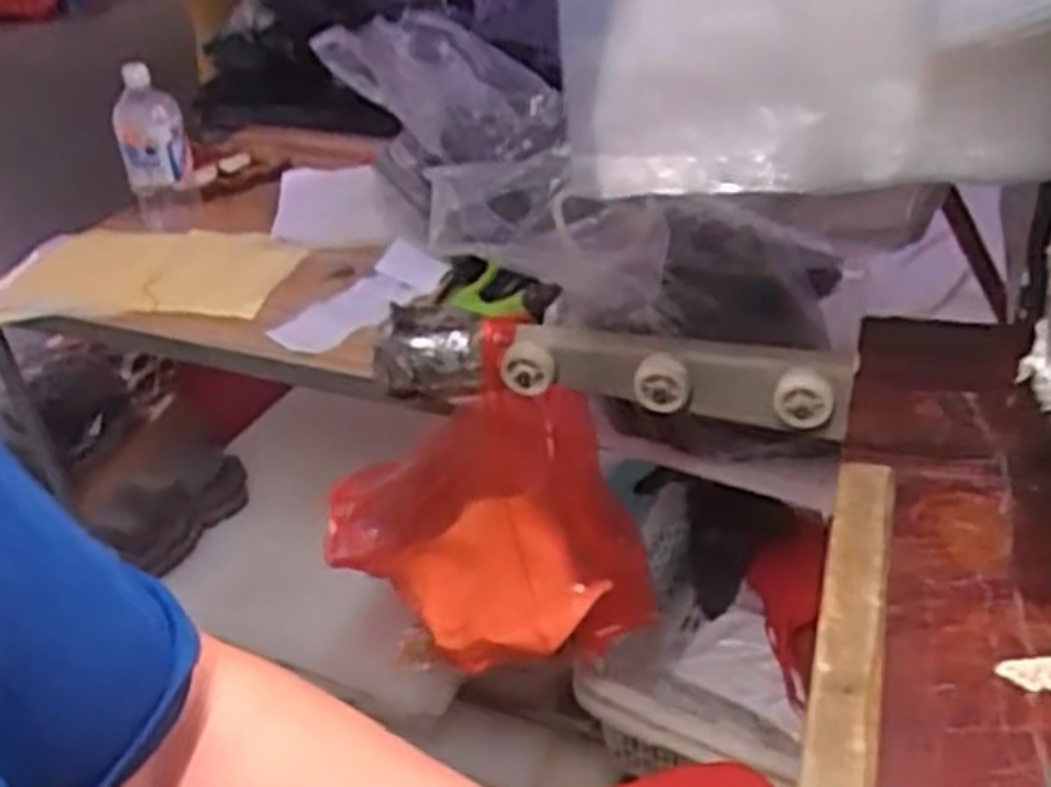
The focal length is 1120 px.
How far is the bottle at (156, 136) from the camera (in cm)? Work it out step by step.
Edges: (129, 61), (178, 232)
Actual size ≈ 22.0 cm
Size in pixels = √((178 − 129)² + (232 − 61)²) = 178 px
Distance from the camera = focal length × actual size / size in pixels = 1120 × 22.0 / 178 = 138.4 cm
